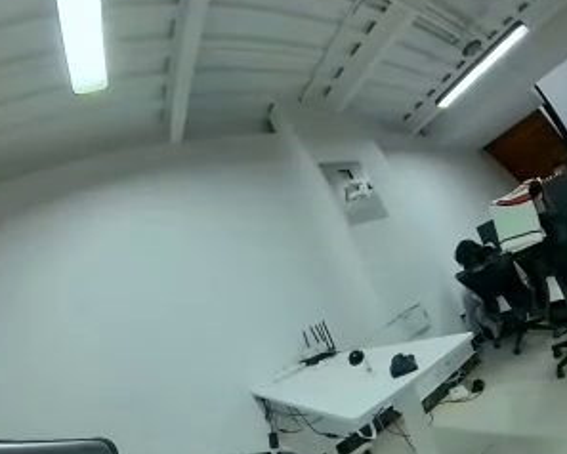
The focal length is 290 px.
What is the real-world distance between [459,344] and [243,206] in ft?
5.509

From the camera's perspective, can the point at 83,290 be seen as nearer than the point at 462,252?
Yes

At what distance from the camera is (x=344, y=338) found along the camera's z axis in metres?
1.952

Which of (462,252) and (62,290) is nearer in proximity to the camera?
(62,290)

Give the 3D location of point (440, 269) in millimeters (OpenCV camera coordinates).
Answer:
(1400, 325, 2407)

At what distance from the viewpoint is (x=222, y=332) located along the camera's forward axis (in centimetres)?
164.3

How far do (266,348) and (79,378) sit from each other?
1.128 metres

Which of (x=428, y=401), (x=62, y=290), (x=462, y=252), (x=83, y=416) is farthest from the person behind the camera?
(x=462, y=252)

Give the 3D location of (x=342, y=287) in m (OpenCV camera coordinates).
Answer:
(0.454, 0.445, 2.151)

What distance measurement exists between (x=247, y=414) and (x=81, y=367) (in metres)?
1.005

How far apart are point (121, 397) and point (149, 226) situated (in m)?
1.071

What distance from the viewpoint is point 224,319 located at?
169.2cm

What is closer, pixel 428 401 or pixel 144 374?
pixel 144 374

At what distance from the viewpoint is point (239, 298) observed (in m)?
1.796

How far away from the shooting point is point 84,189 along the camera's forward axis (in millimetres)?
1752

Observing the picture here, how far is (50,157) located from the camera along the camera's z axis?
5.840 ft

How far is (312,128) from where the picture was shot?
2.564m

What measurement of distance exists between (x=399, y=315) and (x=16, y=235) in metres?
2.661

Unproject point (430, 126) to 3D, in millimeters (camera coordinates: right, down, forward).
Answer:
(1994, -1459, 3883)

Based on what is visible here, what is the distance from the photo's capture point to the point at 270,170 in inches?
95.25

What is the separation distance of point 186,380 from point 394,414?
152.7cm

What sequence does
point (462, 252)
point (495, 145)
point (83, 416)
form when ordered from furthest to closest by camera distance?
point (495, 145), point (462, 252), point (83, 416)

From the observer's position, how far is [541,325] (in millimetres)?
2003
